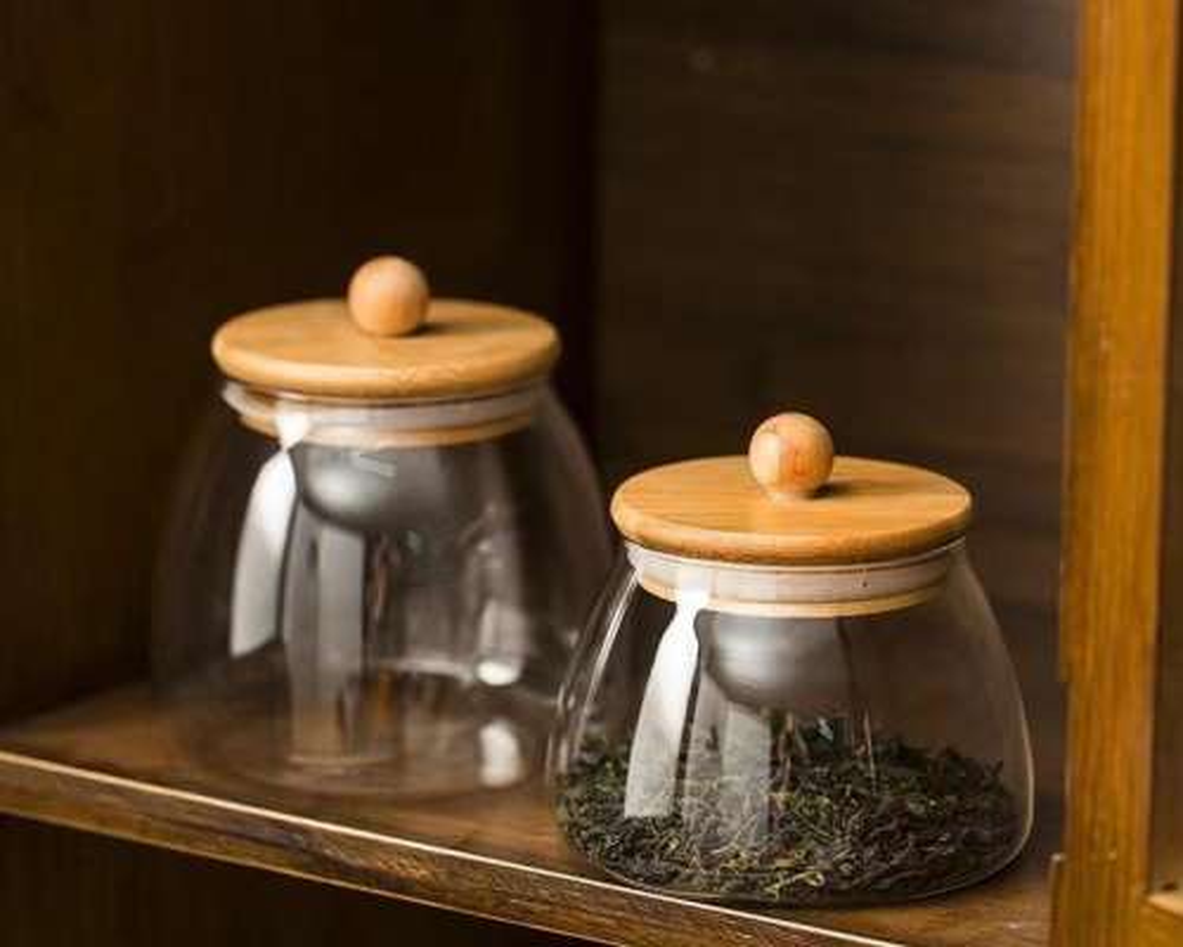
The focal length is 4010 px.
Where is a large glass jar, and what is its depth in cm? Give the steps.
Pixel: (377, 545)
Edge pixels: (334, 791), (415, 271)
Size in pixels = sqrt((415 - 334)**2 + (791 - 271)**2) = 526 px
Actual size ~ 13.6 cm
Depth = focal length * actual size / size in pixels = 4010 * 13.6 / 526 = 103.7 cm
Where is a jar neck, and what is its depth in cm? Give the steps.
Pixel: (796, 583)
Edge pixels: (637, 581), (942, 583)
Size in pixels = sqrt((942 - 637)**2 + (583 - 581)**2) = 305 px
Actual size ~ 7.1 cm
Depth = focal length * actual size / size in pixels = 4010 * 7.1 / 305 = 93.3 cm
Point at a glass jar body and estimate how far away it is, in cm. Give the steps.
Pixel: (791, 730)
Edge pixels: (559, 725), (1028, 744)
Size in pixels = sqrt((1028 - 559)**2 + (744 - 725)**2) = 469 px
Actual size ~ 11.0 cm
Depth = focal length * actual size / size in pixels = 4010 * 11.0 / 469 = 94.1 cm
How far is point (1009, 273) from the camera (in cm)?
118.4
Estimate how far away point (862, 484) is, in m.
0.961
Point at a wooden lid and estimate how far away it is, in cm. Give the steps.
Pixel: (789, 505)
Edge pixels: (613, 505), (968, 505)
Size in pixels = 968 - 613 = 355 px
Actual size ~ 8.3 cm
Depth = focal length * actual size / size in pixels = 4010 * 8.3 / 355 = 93.8 cm
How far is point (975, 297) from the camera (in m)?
1.193
